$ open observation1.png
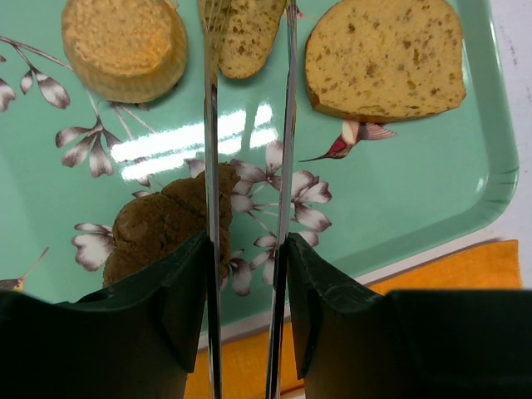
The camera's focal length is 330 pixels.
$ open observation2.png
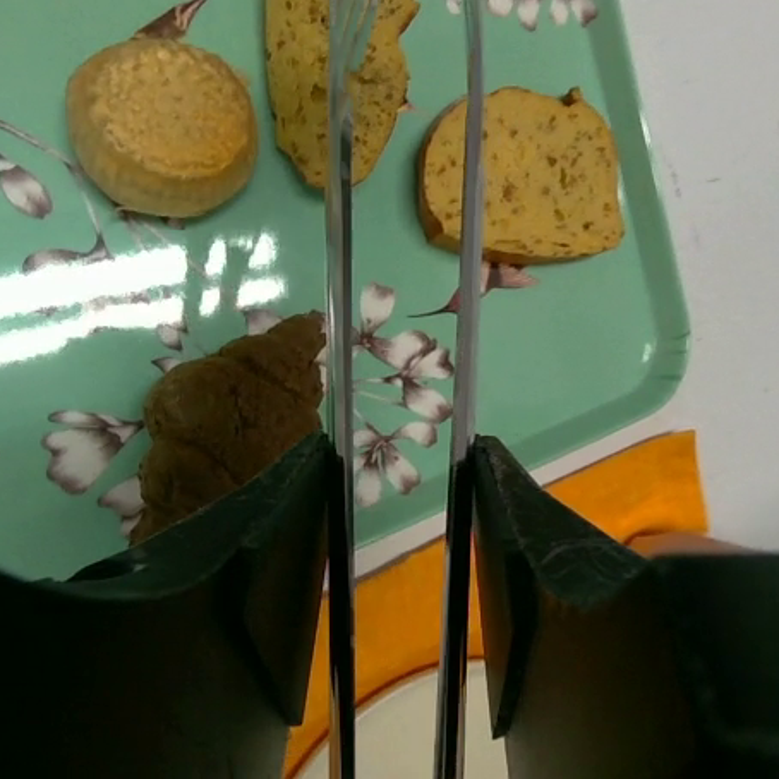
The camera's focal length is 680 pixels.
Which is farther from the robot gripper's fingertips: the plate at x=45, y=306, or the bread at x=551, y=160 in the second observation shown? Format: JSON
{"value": "bread"}
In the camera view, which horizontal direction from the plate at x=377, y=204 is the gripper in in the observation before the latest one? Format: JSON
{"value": "left"}
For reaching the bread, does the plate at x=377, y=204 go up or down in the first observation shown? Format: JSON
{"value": "up"}
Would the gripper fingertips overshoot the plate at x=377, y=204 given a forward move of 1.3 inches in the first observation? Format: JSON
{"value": false}
